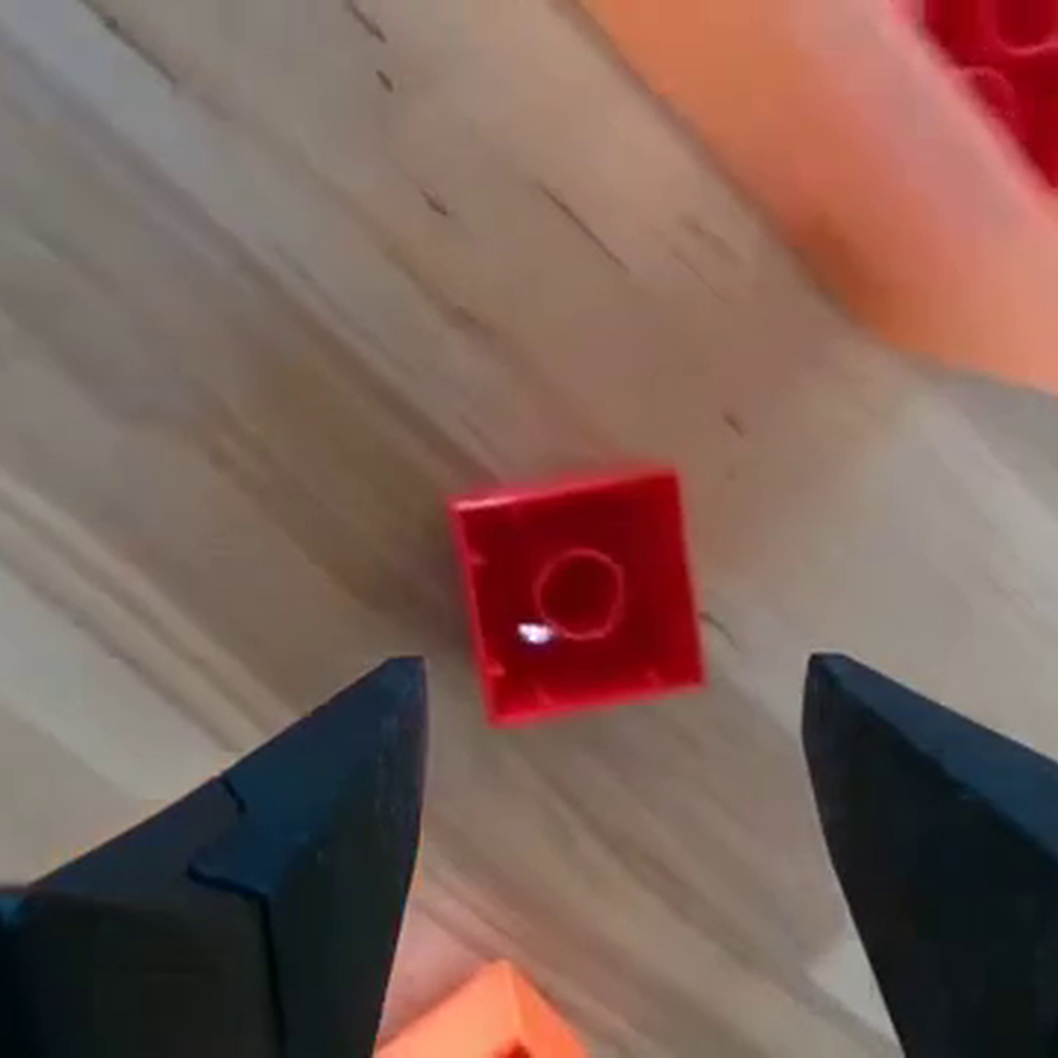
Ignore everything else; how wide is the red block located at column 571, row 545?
3.1 centimeters.
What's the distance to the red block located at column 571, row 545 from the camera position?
13.5 centimeters.
